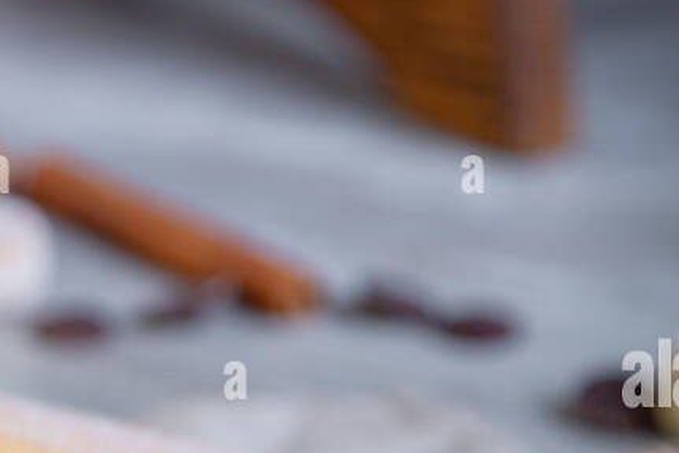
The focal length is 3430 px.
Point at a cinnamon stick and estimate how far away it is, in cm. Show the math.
Pixel: (162, 232)
Edge pixels: (13, 165), (317, 301)
Span in pixels = sqrt((317 - 13)^2 + (301 - 165)^2) = 333 px
Actual span: about 7.0 cm
Depth = focal length * actual span / span in pixels = 3430 * 7.0 / 333 = 72.1 cm
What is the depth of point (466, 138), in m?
0.80
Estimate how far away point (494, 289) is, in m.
0.71
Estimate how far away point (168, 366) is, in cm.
67.2
